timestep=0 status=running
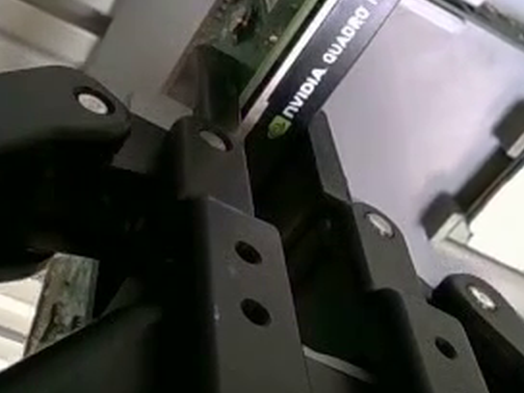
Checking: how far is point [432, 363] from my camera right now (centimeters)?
9.0 centimeters
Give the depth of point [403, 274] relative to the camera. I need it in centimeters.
11.3 centimeters
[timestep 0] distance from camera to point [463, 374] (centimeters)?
9.1 centimeters
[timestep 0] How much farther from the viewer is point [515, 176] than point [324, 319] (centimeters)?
16.7 centimeters
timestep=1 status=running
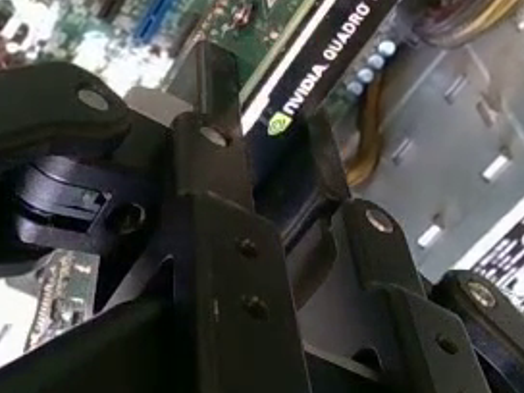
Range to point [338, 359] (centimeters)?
9.4 centimeters
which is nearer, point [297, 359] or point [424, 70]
point [297, 359]
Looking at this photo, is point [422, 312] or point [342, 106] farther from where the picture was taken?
point [342, 106]
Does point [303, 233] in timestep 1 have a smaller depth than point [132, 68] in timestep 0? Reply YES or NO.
YES
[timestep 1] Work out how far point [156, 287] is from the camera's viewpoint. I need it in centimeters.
9.5 centimeters
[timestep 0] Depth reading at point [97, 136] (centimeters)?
10.2 centimeters
